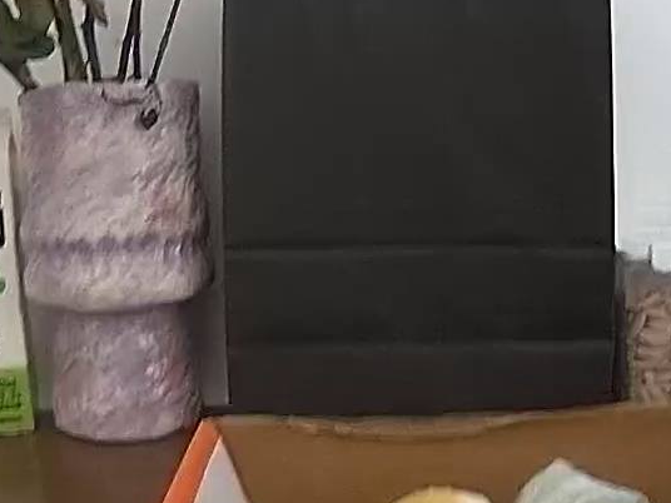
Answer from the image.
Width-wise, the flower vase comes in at five inches.
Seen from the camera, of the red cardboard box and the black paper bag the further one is the black paper bag.
